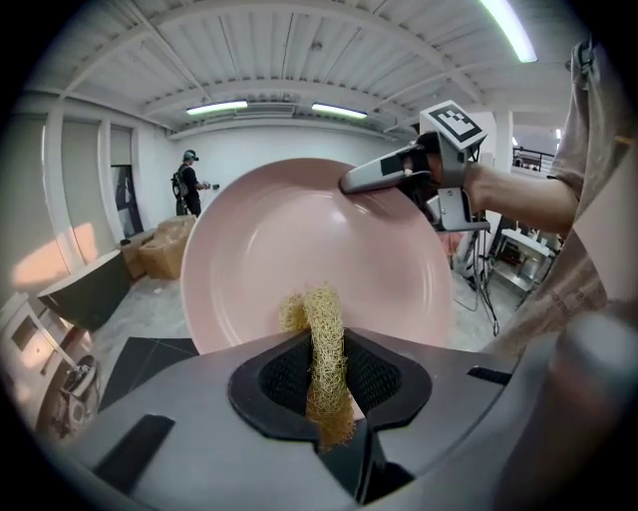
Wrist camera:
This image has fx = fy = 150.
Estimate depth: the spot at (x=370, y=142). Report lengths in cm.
400.3 cm
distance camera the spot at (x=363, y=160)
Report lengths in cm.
421.8 cm
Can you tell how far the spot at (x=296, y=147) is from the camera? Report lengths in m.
3.543 m
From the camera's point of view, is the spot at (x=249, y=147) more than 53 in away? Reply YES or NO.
YES
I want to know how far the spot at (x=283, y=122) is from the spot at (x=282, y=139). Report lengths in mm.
468 mm
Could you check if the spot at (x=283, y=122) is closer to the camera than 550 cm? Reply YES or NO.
YES
